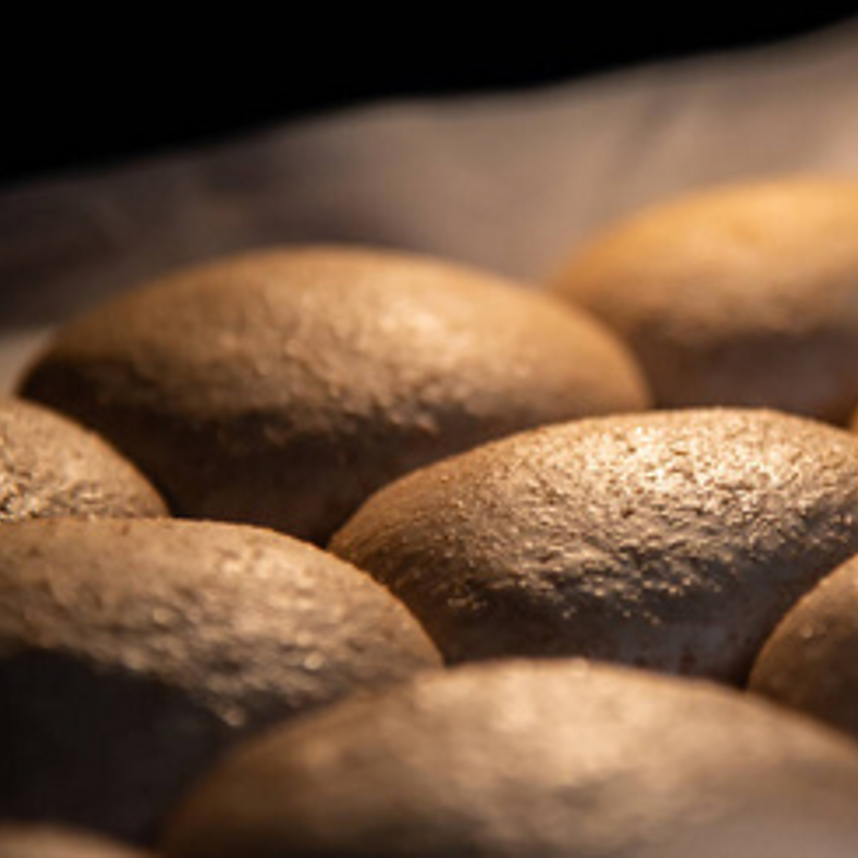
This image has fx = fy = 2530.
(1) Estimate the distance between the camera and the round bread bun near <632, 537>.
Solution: 35 centimeters, roughly.
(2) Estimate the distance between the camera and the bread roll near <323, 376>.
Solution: 42 centimeters, roughly.
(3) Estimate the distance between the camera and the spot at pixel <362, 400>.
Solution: 41 centimeters, roughly.
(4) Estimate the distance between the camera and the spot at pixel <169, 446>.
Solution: 41 centimeters, roughly.
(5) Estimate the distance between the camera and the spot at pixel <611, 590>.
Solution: 35 centimeters, roughly.
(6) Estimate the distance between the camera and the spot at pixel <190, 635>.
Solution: 33 centimeters, roughly.
